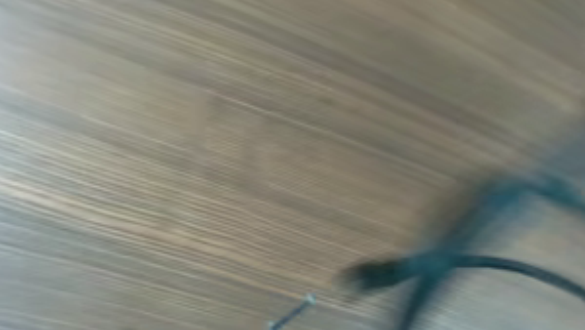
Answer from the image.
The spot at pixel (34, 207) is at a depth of 34.5 centimeters.
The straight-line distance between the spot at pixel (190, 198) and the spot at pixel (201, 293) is 5.6 centimeters.
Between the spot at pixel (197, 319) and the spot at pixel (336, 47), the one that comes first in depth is the spot at pixel (197, 319).
